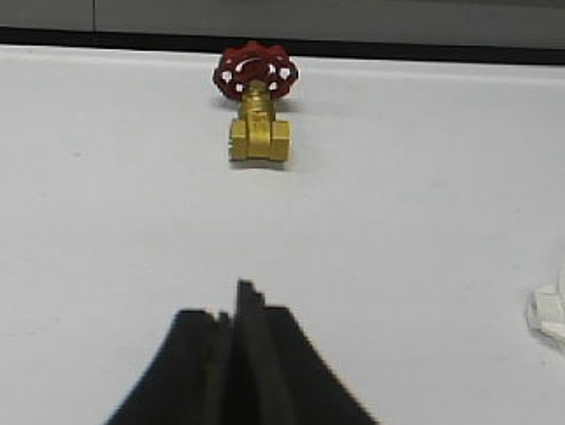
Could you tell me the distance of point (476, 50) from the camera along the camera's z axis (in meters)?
0.613

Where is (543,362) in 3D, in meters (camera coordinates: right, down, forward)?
(0.123, 0.071, 0.422)

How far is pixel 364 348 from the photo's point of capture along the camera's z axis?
0.416 meters

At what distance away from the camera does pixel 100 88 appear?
1.805 feet

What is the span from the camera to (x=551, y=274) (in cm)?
46.7

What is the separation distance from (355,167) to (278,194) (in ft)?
0.178

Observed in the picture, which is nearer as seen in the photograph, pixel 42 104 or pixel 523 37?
pixel 42 104

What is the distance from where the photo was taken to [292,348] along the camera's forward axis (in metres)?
0.112

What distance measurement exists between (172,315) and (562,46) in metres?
0.361

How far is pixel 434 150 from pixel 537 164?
0.062 m

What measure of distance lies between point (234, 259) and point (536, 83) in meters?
0.274

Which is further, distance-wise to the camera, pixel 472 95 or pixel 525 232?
pixel 472 95

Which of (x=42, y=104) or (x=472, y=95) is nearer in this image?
(x=42, y=104)

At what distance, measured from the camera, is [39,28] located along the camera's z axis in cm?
57.9

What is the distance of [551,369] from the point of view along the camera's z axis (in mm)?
419

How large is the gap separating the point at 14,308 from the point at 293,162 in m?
0.187

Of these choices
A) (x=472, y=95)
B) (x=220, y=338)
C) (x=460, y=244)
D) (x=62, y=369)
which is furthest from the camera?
(x=472, y=95)

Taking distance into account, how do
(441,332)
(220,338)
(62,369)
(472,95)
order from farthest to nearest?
(472,95) > (441,332) > (62,369) > (220,338)

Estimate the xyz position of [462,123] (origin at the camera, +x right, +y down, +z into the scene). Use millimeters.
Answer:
(115, -57, 559)

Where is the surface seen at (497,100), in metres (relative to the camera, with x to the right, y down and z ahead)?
(0.143, -0.074, 0.581)

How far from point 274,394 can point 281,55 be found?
1.439 feet

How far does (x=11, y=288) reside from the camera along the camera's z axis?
0.419m

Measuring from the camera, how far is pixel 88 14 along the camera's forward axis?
571 millimetres
